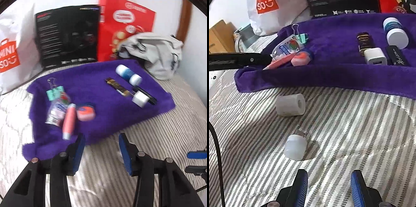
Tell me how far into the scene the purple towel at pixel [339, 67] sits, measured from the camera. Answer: Around 21 centimeters
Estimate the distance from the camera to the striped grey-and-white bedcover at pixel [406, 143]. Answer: Around 15 centimeters
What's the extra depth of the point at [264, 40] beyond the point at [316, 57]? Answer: Around 23 centimeters
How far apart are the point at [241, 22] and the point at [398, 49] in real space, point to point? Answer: Around 89 centimeters
